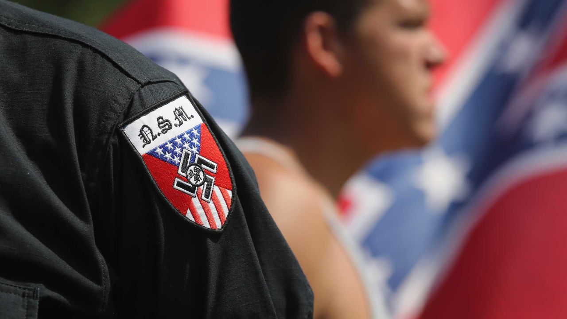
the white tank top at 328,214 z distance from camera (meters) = 1.641
